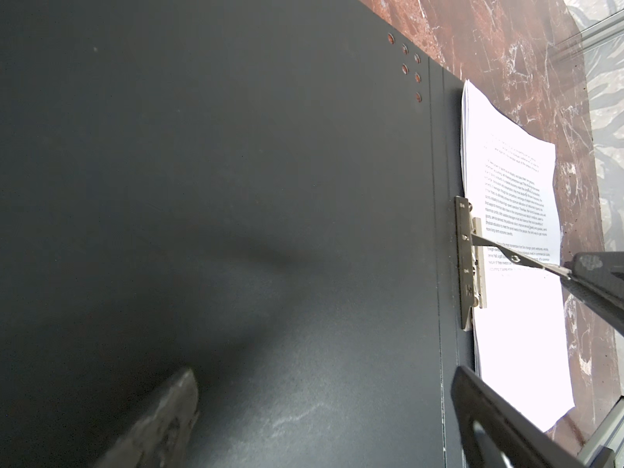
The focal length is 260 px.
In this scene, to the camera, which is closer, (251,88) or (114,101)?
(114,101)

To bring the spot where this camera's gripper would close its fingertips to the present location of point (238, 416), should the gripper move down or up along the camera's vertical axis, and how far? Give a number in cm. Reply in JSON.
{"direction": "down", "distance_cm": 1.7}

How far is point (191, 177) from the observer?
0.343 feet

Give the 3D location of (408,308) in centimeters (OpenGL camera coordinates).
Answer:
(6.2, -4.4, -16.4)

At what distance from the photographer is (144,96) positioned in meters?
0.098

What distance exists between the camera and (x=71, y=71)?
0.088 m

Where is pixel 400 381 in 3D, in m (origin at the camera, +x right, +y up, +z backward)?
(0.053, -0.082, -0.155)

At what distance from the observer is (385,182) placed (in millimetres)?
163

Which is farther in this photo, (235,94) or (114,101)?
(235,94)

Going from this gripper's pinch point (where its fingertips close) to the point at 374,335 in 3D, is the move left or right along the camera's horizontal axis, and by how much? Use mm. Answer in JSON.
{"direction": "right", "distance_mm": 33}

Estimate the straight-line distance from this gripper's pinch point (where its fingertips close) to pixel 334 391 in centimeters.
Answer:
4.4

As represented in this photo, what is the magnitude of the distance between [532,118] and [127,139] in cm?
44.6

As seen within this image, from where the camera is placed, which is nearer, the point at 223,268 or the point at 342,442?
the point at 223,268

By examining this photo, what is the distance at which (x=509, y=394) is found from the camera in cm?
22.8

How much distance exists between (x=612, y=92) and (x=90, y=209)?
90.3 centimetres

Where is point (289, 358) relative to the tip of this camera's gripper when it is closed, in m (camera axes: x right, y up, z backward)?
(-0.013, -0.002, -0.026)

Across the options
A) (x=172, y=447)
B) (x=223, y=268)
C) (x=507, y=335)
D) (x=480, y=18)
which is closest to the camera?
(x=172, y=447)

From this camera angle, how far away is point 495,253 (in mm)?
234

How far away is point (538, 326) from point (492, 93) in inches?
9.46

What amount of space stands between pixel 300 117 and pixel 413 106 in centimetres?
10.0

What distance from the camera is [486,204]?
233 mm

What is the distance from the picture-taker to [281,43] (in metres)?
0.132

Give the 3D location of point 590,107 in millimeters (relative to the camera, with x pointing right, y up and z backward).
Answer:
(637, 270, -573)

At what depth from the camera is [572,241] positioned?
385 millimetres

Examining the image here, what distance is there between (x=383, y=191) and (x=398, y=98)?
6.6cm

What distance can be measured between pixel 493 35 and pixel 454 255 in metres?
0.259

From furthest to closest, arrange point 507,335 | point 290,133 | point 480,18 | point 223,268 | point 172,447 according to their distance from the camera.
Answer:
point 480,18
point 507,335
point 290,133
point 223,268
point 172,447
